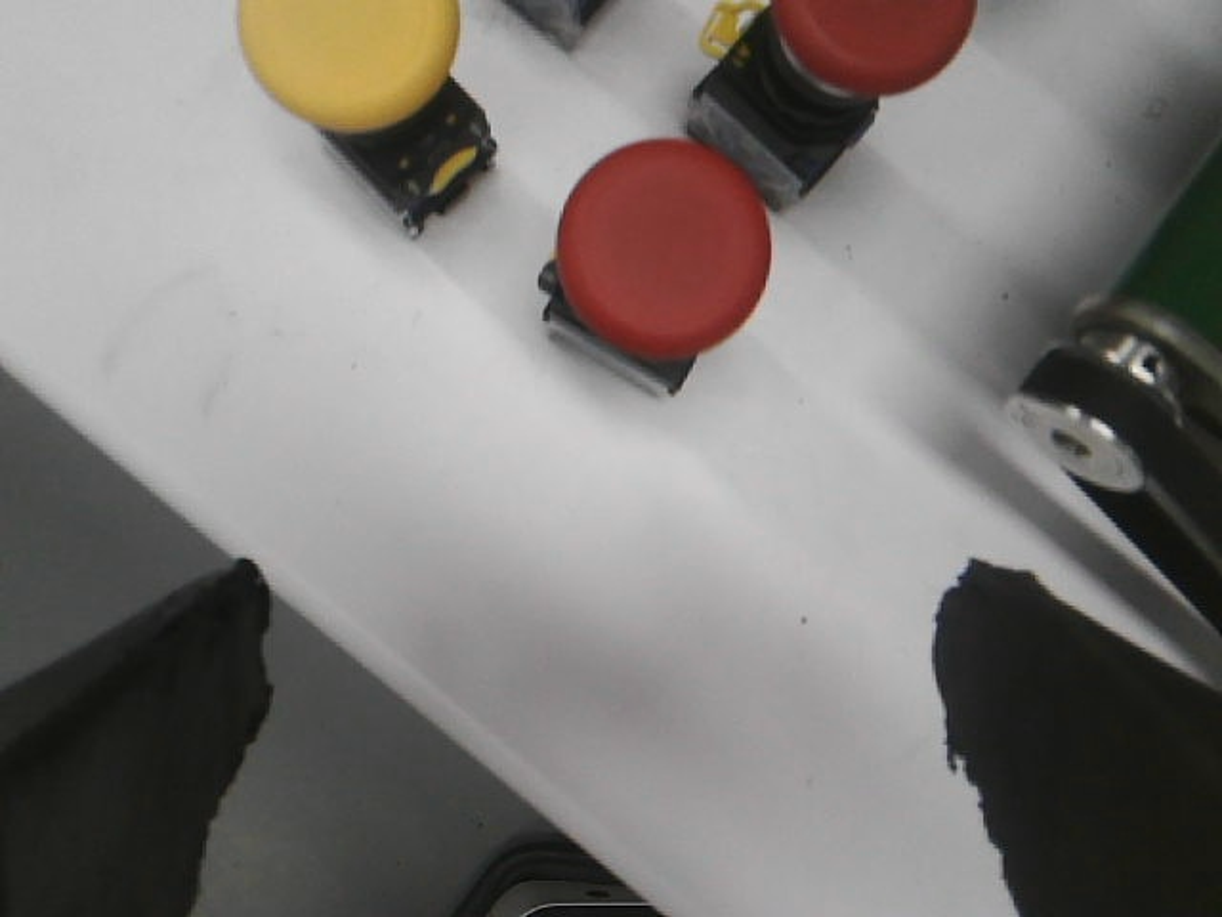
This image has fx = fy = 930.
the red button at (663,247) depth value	0.162 m
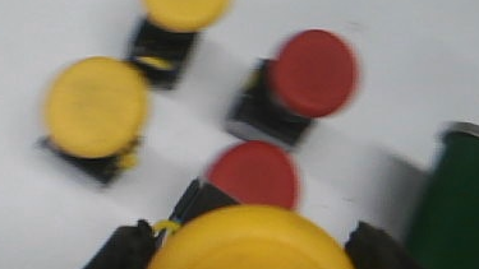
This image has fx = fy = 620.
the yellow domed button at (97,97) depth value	0.227 m
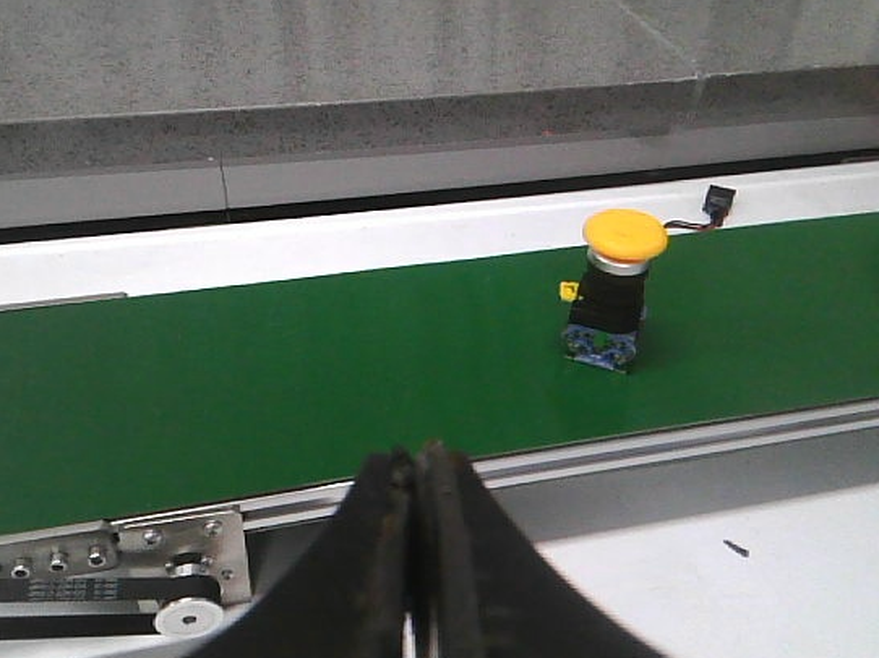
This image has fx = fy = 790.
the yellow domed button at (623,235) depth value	0.364 m
